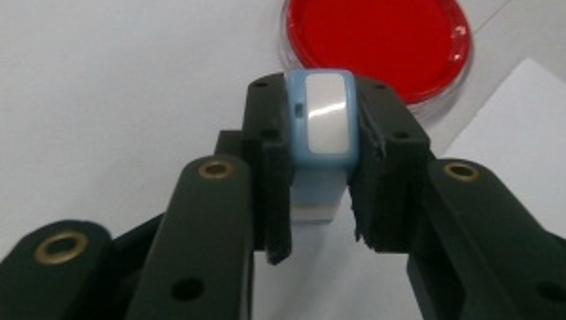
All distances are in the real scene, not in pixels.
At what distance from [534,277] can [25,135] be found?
0.159m

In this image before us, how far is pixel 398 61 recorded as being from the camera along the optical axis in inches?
6.18

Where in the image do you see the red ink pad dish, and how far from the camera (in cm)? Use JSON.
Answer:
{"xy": [379, 27], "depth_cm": 16.4}

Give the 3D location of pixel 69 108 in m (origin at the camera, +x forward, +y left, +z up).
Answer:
(0.153, 0.080, 0.019)

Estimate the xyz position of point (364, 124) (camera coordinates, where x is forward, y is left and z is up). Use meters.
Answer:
(0.095, -0.019, 0.008)

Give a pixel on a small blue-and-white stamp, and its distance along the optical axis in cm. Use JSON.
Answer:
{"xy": [318, 125], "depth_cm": 9.9}

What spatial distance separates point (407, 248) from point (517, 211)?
0.030 metres

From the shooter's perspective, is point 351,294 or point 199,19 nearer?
point 351,294

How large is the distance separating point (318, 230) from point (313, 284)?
0.018 meters

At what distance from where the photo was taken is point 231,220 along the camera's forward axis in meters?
0.066

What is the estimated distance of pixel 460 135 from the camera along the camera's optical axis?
16.1cm

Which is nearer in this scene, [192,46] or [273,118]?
[273,118]

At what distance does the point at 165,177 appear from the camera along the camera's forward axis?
145 millimetres

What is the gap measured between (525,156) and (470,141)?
22 millimetres

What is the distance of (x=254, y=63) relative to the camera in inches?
6.62

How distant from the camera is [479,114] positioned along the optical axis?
0.542ft

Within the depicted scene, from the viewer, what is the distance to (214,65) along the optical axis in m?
0.166

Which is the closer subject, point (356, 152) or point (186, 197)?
point (186, 197)

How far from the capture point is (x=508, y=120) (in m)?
0.165
